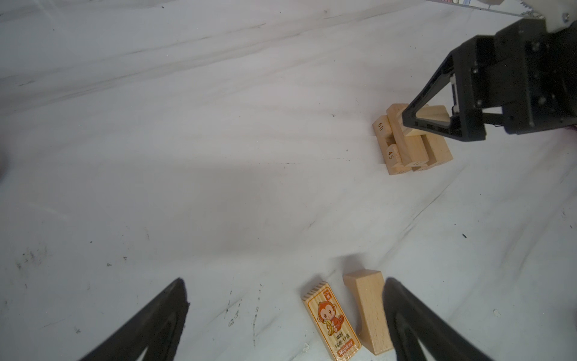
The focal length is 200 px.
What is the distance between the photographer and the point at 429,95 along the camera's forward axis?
0.18 metres

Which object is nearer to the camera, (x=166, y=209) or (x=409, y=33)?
(x=166, y=209)

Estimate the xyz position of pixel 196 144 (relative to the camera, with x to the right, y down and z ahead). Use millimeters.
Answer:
(-106, -34, 240)

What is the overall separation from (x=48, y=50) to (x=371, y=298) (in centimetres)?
45.1

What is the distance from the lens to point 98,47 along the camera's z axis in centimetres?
25.9

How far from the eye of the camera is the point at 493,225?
27.5 centimetres

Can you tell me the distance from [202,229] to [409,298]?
190mm

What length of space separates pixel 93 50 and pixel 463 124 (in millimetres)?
409

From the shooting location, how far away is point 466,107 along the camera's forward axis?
0.492 ft

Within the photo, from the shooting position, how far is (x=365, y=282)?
0.19 metres

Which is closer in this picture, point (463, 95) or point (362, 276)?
point (463, 95)

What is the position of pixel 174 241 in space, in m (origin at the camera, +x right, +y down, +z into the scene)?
(-0.113, 0.062, 0.204)

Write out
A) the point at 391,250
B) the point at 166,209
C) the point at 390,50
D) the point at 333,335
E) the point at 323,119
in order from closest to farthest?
the point at 333,335
the point at 166,209
the point at 391,250
the point at 323,119
the point at 390,50

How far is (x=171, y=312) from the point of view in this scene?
8.2 cm

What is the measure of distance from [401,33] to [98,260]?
53.9 centimetres

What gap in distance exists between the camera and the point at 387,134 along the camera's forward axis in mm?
260

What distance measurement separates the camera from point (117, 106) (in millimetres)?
238

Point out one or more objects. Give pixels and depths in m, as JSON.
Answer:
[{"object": "orange monkey-print block", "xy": [332, 322], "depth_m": 0.192}, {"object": "plain block", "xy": [370, 312], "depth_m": 0.187}]
